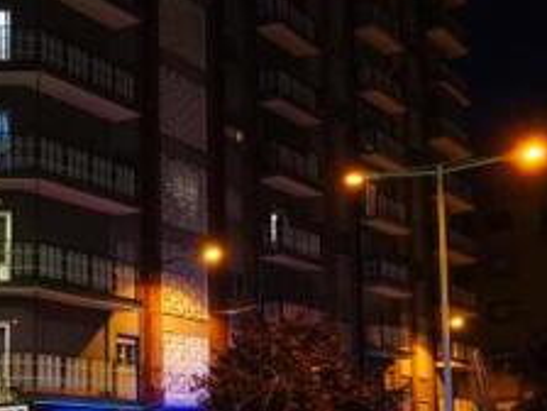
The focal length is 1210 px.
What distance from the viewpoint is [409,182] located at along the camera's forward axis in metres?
61.7

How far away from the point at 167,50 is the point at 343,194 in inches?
534

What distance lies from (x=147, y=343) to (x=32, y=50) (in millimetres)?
10342

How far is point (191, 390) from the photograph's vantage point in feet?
129

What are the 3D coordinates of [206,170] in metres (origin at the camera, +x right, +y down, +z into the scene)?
(-2.46, -1.29, 44.38)

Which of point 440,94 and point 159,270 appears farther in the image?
point 440,94

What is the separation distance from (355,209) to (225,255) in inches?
441

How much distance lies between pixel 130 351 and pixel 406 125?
85.6ft

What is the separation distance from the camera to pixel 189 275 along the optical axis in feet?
140

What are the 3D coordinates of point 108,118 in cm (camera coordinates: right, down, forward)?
(-554, -293, 4070)

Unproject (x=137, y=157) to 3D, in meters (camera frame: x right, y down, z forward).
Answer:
(-4.59, -1.62, 40.98)

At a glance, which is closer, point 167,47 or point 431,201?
point 167,47

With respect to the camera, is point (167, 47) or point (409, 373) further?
point (409, 373)

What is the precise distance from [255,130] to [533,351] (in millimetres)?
20606

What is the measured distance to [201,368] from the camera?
4244 cm

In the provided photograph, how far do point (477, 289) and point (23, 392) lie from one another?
136 feet

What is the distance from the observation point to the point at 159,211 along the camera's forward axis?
41189 mm

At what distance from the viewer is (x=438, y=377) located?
194 feet

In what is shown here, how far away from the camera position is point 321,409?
31921 millimetres

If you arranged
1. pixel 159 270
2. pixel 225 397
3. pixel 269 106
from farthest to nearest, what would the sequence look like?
pixel 269 106
pixel 159 270
pixel 225 397

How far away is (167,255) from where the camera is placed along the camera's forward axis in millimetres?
41484

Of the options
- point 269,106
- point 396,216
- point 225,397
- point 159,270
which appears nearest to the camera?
point 225,397

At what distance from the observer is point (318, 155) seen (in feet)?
172
